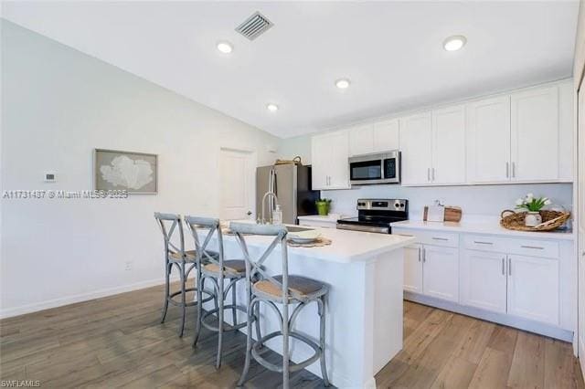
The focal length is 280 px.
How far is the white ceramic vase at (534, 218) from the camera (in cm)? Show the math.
Opposite edges: (524, 219), (541, 219)
Actual size ≈ 16.4 cm
Apparent size = 541 - 524 = 17 px
Distance = focal length * actual size / apparent size = 280 * 16.4 / 17 = 270.1 cm
